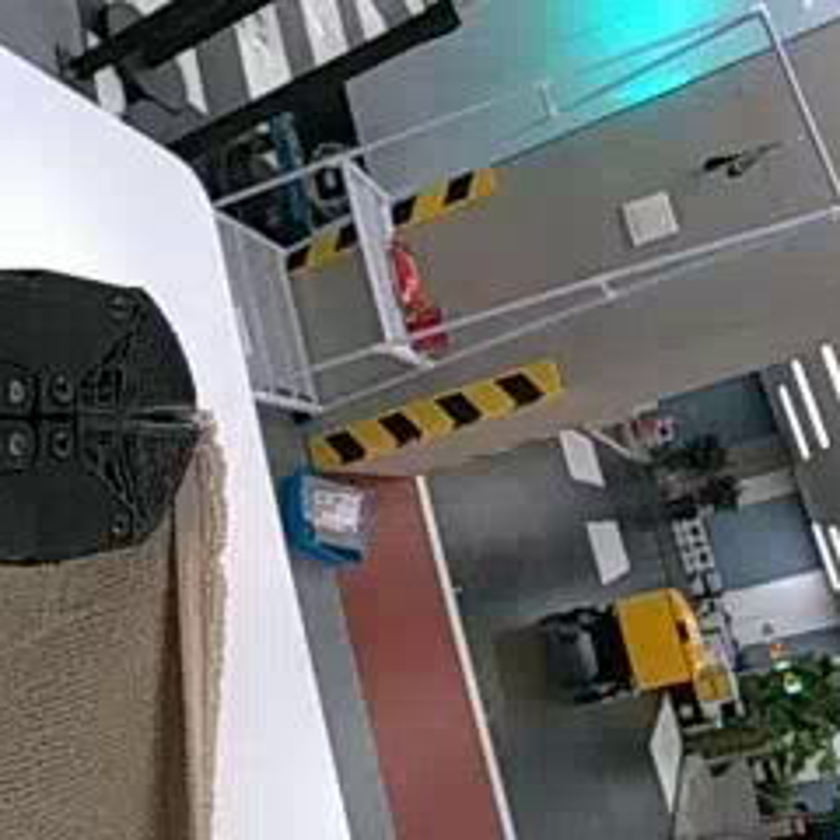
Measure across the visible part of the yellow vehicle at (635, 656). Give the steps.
True size: about 56.3 cm
Edges: (635, 596), (635, 691)
Size in the image = 691 - 596 = 95 px
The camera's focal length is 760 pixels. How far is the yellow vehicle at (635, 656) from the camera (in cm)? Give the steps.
Depth = focal length * true size / size in the image = 760 * 56.3 / 95 = 450.4 cm
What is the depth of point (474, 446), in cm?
272.7
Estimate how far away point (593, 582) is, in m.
6.197
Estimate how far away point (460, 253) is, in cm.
224.0
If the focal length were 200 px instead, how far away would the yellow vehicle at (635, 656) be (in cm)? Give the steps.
Depth = focal length * true size / size in the image = 200 * 56.3 / 95 = 118.5 cm
